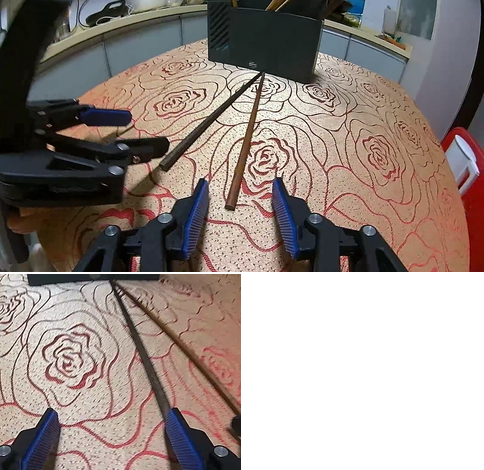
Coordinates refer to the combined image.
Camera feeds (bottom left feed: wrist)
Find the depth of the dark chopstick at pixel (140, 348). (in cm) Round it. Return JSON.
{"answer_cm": 18}
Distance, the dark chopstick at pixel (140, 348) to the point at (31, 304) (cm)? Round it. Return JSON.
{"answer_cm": 15}
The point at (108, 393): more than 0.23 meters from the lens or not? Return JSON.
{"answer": false}
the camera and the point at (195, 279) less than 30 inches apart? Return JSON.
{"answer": true}
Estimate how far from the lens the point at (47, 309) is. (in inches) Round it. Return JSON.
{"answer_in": 9}
